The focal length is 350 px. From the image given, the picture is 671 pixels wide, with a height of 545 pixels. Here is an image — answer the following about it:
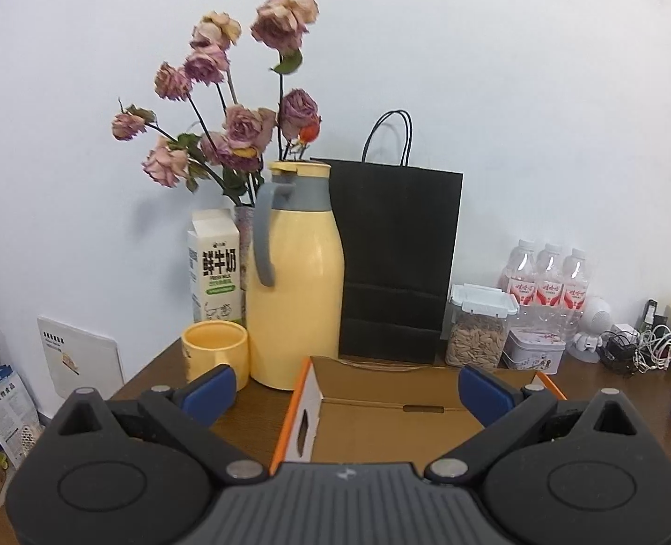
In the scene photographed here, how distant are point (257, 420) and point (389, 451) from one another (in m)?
0.17

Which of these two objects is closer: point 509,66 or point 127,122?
point 127,122

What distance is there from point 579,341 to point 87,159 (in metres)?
1.29

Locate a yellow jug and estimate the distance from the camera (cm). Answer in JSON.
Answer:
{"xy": [294, 277], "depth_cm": 44.3}

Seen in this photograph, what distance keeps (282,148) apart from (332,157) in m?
0.15

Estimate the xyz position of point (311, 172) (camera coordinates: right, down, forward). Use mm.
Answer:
(-31, -129, 440)

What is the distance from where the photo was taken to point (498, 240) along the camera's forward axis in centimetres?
63.9

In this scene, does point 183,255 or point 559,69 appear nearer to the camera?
point 559,69

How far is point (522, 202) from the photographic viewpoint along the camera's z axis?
613 millimetres

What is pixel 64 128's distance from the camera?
0.72 metres

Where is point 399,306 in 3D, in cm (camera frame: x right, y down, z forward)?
(10.7, 5.8, 58.1)

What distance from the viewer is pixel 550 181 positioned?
59.2 centimetres

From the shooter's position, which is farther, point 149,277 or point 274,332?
point 149,277

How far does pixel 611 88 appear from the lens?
0.51 m

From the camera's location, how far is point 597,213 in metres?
0.59

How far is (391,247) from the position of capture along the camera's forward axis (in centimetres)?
56.5

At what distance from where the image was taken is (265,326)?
0.46m

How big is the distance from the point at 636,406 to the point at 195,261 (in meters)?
0.82
